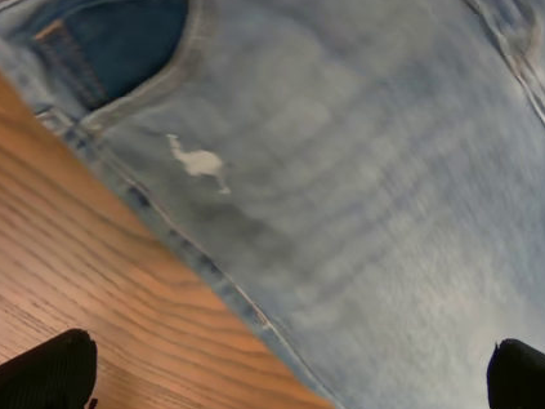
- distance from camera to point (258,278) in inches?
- approx. 10 inches
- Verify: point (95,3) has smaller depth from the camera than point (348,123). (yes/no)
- yes
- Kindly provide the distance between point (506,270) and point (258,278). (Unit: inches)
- approx. 7 inches
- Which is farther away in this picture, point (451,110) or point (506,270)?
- point (506,270)
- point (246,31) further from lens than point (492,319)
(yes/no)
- no
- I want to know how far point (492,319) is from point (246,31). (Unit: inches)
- approx. 10 inches
